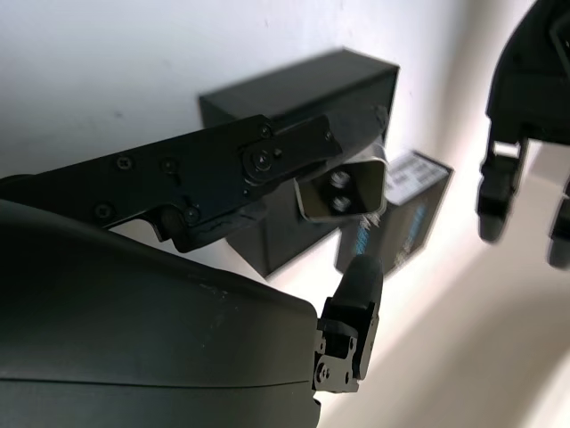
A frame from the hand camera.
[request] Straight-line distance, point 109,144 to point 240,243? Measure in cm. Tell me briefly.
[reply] Close to 7.7 cm.
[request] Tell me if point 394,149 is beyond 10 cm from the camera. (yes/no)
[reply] yes
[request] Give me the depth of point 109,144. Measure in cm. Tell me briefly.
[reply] Looks like 12.9 cm.
